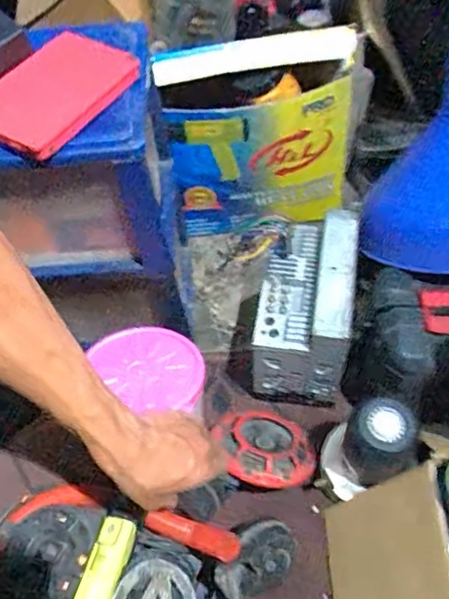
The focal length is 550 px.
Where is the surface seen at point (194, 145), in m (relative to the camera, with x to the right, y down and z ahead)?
(-0.033, -0.174, 0.661)

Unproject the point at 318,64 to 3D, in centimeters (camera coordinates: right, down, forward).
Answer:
(10.4, -25.4, 62.7)

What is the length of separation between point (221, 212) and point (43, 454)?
0.384 meters

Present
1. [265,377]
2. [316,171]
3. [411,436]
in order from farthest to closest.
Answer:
1. [316,171]
2. [265,377]
3. [411,436]

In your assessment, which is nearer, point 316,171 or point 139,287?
point 139,287

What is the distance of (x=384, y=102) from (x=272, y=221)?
0.277 m

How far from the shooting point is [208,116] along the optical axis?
64.4 centimetres

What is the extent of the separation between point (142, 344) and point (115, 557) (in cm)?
21.4

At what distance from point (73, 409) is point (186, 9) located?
2.047ft

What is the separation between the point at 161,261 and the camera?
582mm

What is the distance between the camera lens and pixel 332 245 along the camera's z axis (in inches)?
24.16

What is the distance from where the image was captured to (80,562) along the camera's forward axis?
543 millimetres

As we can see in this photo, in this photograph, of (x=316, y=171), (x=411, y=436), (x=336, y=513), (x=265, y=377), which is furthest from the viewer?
(x=316, y=171)

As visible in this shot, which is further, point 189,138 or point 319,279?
point 189,138

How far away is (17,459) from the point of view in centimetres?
65.9

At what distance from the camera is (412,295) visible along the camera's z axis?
559 mm

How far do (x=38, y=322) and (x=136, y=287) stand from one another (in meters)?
0.274

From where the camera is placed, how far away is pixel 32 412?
26.62 inches

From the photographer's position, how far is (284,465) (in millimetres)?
563

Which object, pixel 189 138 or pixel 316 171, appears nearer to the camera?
pixel 189 138

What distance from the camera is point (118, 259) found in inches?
23.20

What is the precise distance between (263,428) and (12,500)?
29.9cm

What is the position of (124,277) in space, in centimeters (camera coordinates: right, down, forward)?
(-10.5, -2.2, 60.5)
